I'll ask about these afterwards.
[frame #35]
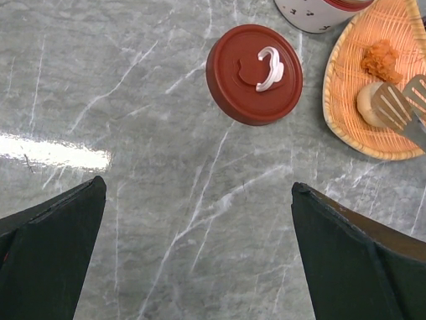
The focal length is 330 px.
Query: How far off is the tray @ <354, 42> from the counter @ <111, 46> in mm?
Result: 301
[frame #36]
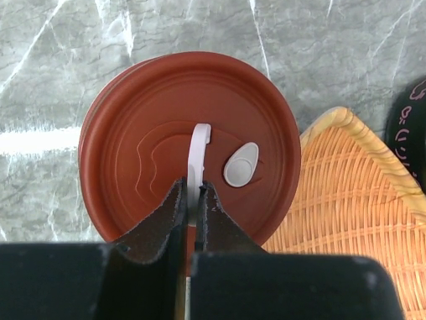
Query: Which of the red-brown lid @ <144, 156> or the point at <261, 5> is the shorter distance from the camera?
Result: red-brown lid @ <144, 156>
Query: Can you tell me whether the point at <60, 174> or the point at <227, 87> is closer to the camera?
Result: point at <227, 87>
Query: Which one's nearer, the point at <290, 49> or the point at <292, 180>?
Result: point at <292, 180>
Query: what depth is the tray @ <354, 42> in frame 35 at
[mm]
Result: 416
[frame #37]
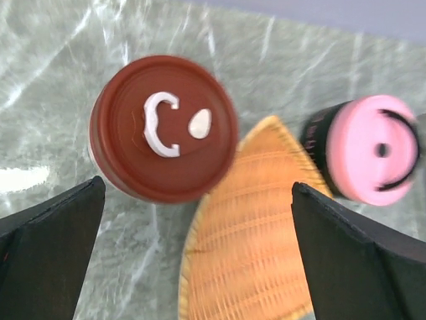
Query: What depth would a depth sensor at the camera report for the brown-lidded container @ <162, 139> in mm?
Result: 240
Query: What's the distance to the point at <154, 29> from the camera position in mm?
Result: 342
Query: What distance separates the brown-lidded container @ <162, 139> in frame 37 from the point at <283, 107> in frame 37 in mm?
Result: 212
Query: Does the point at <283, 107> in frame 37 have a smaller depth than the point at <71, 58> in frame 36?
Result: no
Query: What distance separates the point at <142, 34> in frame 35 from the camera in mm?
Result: 341
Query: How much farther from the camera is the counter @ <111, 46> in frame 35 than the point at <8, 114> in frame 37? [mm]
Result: 43
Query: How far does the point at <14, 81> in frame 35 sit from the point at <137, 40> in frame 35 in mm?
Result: 123
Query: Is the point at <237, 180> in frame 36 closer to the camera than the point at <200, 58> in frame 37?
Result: yes
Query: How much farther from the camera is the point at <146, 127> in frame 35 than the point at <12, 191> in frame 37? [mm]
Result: 49
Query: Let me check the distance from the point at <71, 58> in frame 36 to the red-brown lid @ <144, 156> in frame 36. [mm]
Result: 129
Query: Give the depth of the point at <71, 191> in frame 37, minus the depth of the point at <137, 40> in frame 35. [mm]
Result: -213
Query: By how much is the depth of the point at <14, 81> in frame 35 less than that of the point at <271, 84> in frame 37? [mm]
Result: 106
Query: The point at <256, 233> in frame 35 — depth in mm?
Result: 361
